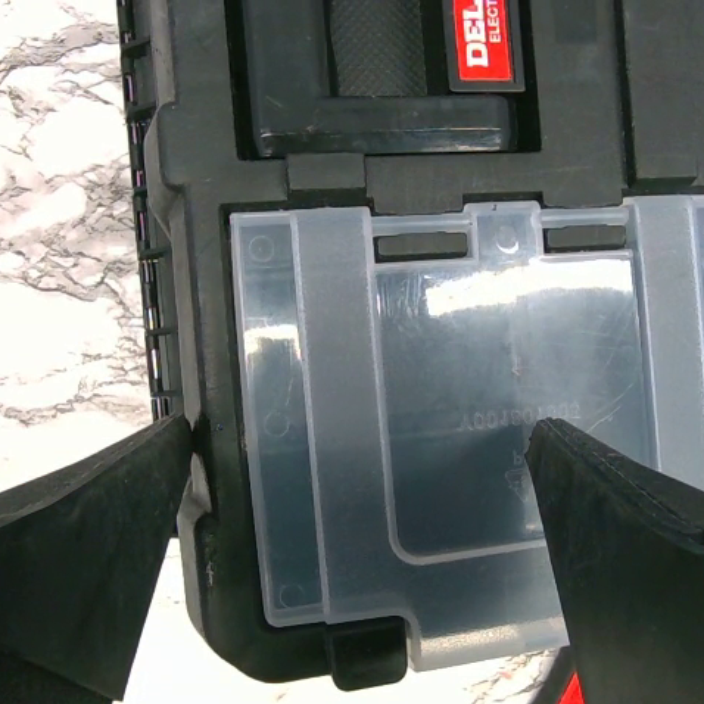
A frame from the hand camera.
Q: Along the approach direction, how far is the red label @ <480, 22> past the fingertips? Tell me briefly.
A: Roughly 3.2 inches ahead of the tips.
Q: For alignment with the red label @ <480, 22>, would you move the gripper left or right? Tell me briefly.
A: Right for the red label @ <480, 22>.
